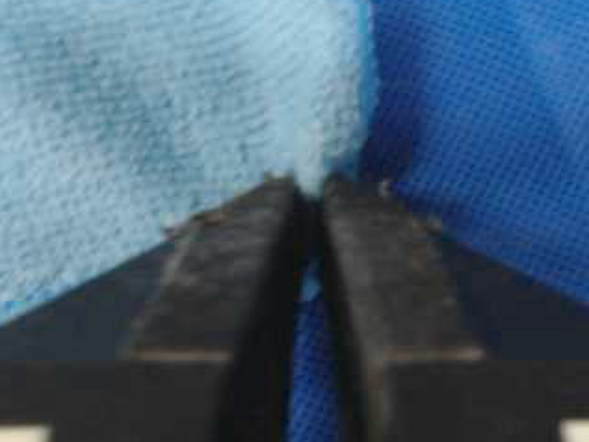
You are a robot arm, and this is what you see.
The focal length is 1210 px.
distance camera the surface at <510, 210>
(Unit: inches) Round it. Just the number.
6
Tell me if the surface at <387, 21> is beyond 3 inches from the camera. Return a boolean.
true
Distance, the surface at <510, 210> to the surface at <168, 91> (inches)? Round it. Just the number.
2
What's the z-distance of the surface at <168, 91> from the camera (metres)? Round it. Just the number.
0.16
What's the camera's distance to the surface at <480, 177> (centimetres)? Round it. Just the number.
14
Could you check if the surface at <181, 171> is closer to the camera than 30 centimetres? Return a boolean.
true
